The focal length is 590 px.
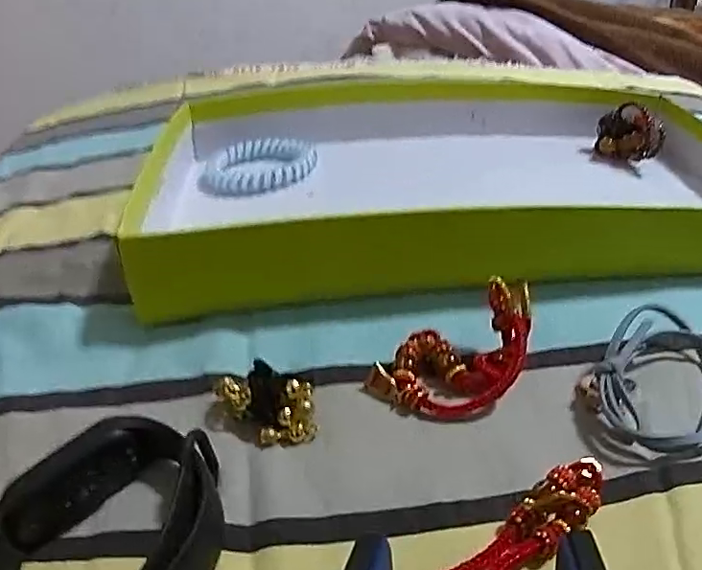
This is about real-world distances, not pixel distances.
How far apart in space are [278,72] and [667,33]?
0.572 metres

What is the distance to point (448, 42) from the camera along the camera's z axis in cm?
68.5

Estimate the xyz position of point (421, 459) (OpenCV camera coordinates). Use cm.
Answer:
(1.8, 4.5, 14.6)

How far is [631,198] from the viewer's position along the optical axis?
0.262 meters

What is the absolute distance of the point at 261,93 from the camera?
0.998ft

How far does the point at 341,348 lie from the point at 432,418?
0.039m

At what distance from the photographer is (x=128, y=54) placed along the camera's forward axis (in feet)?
3.788

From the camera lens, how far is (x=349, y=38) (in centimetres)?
143.3

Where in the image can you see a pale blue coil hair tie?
(260, 167)

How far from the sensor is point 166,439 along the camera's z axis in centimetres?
14.2

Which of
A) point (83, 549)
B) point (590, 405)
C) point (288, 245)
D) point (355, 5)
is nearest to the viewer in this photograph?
point (83, 549)

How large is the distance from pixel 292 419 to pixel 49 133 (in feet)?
1.193

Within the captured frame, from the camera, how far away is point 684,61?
620 millimetres

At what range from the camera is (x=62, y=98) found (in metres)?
1.117

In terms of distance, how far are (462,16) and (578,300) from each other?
0.600 meters

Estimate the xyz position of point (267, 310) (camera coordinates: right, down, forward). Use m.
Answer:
(-0.028, 0.008, 0.198)

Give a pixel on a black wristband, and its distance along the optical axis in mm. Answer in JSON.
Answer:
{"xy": [106, 543], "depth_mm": 129}

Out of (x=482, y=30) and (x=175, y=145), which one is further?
(x=482, y=30)

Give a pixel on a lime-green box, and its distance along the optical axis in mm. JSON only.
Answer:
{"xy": [461, 261], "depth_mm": 194}

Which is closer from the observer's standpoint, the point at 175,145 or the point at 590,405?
the point at 590,405
